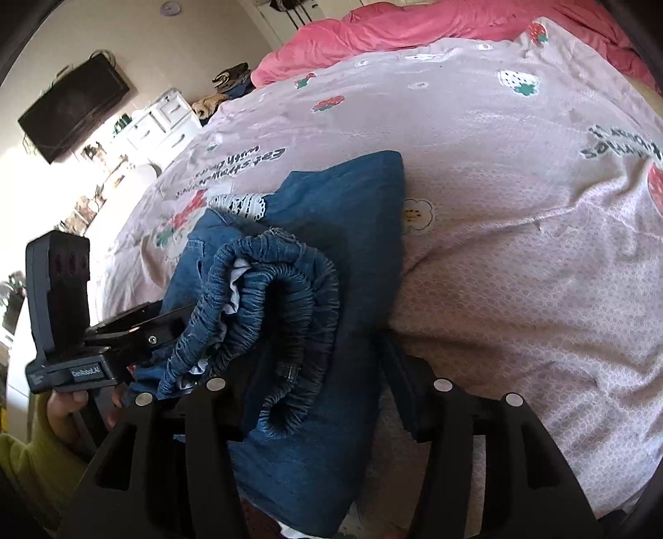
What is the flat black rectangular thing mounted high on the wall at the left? Television
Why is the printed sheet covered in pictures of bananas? The printed fruits on it are strawberries, not bananas.
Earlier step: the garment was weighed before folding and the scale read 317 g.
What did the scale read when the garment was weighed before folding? 317 g
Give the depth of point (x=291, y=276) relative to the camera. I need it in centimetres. Approximately 10.9 centimetres.
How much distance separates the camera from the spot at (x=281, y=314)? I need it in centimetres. I'd estimate 11.1 centimetres.
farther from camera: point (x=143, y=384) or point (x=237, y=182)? I think point (x=237, y=182).
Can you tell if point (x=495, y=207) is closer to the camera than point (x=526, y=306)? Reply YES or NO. NO
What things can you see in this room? There is folded blue denim clothing on a bed with a printed sheet, a bright pink blanket, a wall-mounted screen, a white cabinet, a small pile of clothes, black grippers and part of a person's hand.
